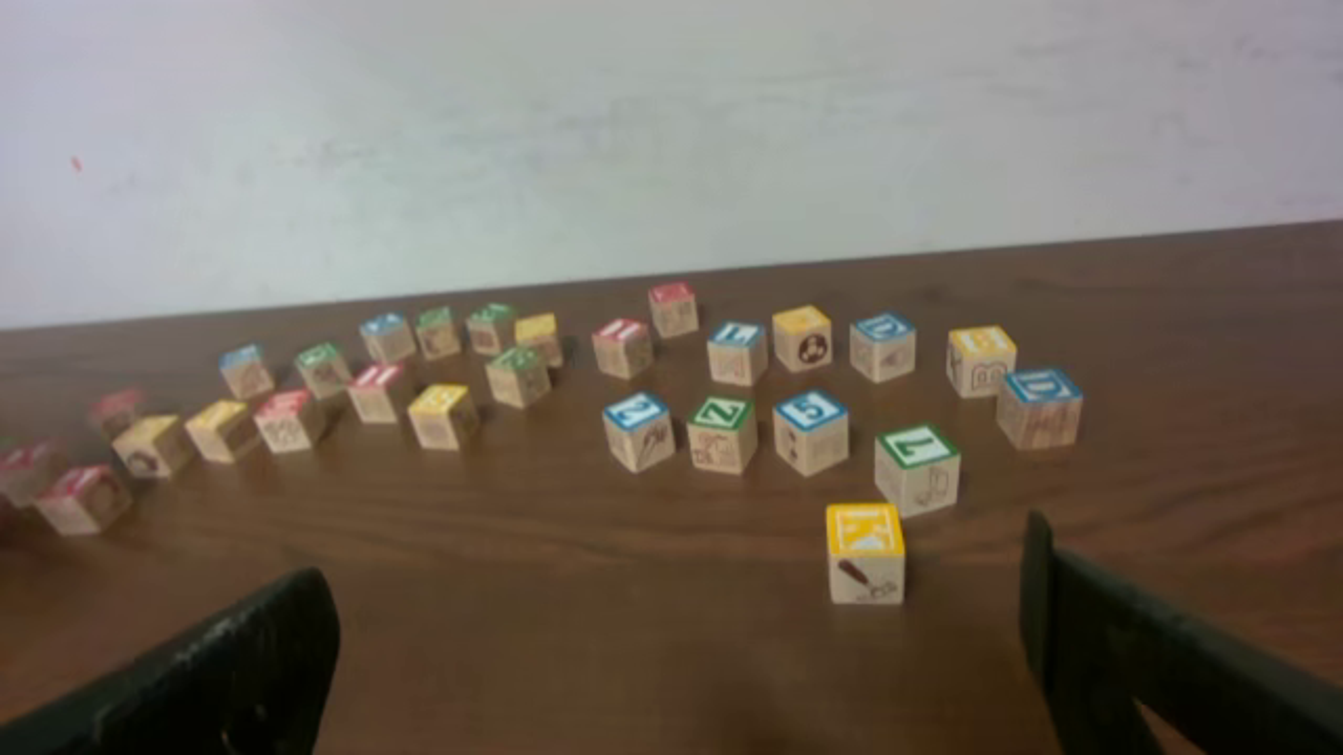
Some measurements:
the green-topped cube at (918, 466) width estimate:
4 cm
the lone yellow cube at (865, 550) measured width:
3 cm
estimated depth of the lone yellow cube at (865, 550):
28 cm
